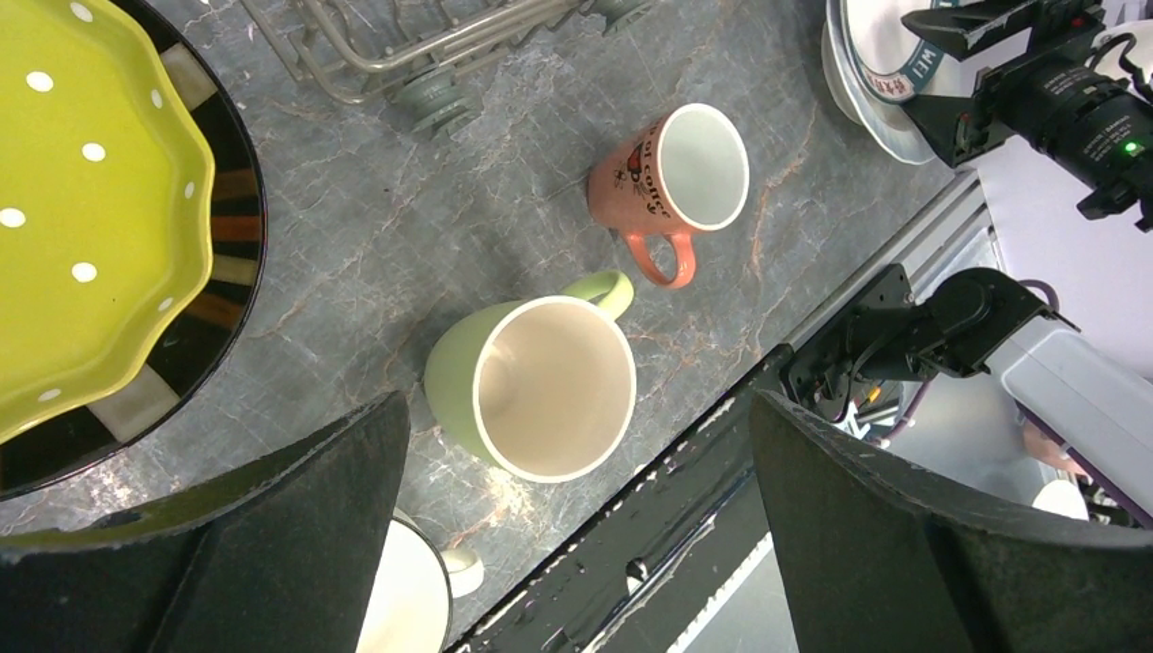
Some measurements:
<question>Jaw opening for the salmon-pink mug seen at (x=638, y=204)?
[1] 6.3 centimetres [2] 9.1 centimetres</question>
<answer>2</answer>
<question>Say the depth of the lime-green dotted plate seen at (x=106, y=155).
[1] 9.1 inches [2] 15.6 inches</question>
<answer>1</answer>
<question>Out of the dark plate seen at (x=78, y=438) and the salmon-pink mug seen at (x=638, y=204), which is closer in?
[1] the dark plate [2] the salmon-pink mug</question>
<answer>1</answer>
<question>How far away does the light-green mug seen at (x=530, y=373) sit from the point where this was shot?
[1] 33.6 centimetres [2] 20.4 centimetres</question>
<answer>1</answer>
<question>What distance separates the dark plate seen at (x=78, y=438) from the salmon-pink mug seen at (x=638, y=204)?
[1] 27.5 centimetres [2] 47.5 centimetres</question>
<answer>1</answer>
